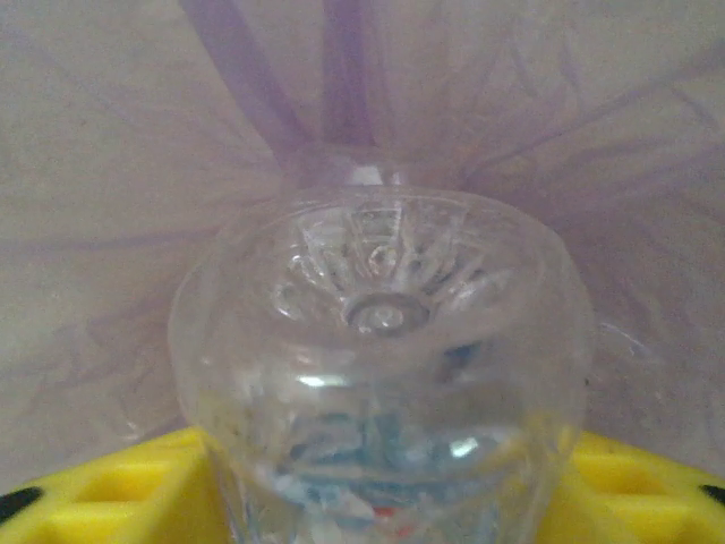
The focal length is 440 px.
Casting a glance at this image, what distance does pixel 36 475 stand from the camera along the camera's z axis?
15.7 centimetres

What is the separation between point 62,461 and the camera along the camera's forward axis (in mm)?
166

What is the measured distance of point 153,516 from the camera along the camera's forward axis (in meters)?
0.059

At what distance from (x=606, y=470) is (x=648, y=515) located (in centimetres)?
1.3

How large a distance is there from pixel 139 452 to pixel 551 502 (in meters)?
0.068

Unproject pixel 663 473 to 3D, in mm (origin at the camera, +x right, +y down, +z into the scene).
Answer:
(45, 30, 66)

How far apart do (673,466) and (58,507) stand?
9.0cm

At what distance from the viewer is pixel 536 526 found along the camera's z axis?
7.4 cm

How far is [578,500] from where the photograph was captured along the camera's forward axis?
0.198 ft

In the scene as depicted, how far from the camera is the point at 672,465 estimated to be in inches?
2.69

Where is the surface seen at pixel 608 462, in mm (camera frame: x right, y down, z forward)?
(39, 31, 70)

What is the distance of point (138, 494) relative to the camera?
2.82 inches

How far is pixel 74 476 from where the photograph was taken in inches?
2.68

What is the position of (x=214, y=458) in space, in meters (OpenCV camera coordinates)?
(-0.027, 0.034, 0.081)

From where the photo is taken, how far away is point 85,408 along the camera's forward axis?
17.8cm
